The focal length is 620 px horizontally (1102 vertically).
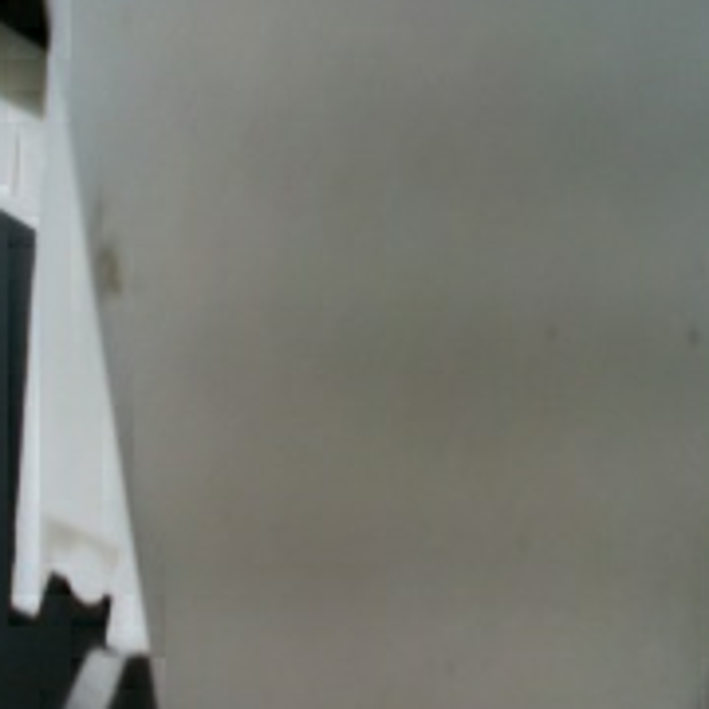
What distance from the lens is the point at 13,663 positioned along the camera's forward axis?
0.288 m

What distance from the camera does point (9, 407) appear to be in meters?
0.248

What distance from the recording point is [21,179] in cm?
21.0

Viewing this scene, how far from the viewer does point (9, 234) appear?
0.229 metres

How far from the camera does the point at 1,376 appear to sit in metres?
0.243

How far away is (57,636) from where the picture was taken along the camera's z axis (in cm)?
28.2

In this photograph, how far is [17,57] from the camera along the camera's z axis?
208 mm
